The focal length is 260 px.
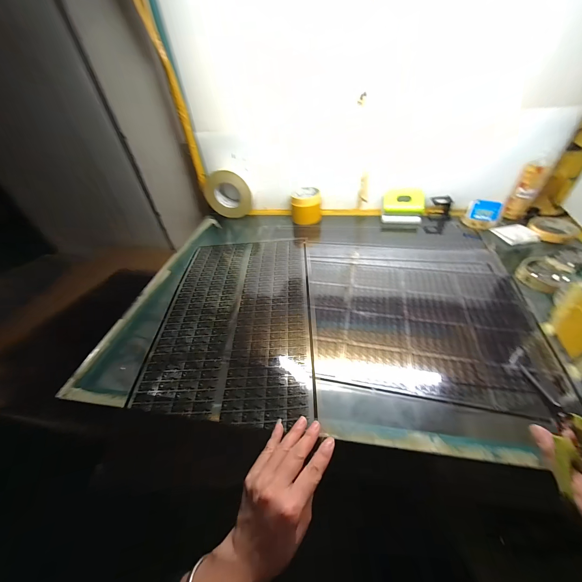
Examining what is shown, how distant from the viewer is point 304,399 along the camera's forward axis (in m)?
0.372

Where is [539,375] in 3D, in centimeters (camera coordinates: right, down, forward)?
(36.1, 12.3, 37.9)

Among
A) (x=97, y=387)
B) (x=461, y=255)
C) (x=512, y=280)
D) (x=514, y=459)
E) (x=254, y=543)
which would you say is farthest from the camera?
(x=461, y=255)

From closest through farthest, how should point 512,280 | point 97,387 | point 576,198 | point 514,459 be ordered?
point 514,459
point 97,387
point 512,280
point 576,198

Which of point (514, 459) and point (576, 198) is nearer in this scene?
point (514, 459)

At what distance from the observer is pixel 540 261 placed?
1.789 ft

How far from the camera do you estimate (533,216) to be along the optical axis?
27.07 inches

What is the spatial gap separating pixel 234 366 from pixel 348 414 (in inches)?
7.40

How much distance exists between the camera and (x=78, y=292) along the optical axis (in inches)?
39.88

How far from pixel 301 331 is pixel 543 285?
46.1cm

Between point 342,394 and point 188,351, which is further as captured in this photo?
point 188,351

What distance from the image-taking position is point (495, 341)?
1.385 feet

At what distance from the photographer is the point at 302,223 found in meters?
0.786

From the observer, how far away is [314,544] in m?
0.506

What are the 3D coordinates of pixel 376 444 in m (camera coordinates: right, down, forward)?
(0.108, 0.194, 0.331)

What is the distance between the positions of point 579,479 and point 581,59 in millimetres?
847

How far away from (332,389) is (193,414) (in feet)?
0.675

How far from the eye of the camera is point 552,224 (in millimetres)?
643

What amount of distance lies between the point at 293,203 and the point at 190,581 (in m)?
0.731

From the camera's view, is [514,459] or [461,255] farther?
[461,255]

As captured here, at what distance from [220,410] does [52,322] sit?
32.48 inches

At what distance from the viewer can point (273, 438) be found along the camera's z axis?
0.317 metres

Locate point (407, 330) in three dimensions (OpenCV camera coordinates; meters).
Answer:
(0.200, 0.069, 0.450)
